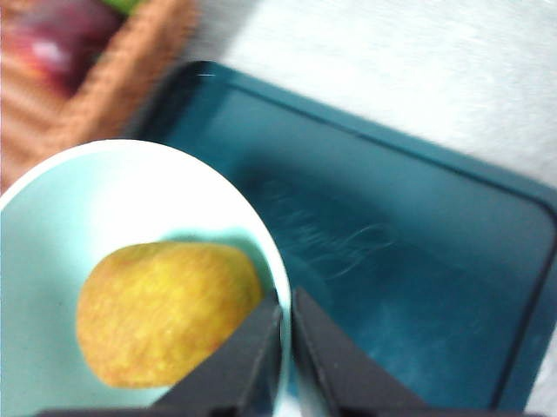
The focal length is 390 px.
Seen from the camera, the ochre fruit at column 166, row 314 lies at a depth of 12 centimeters.
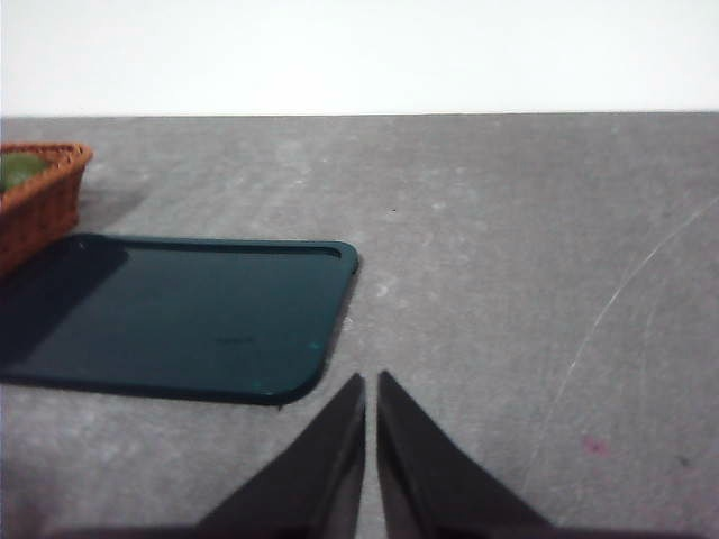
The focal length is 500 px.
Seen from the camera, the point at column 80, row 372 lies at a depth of 30 centimeters.
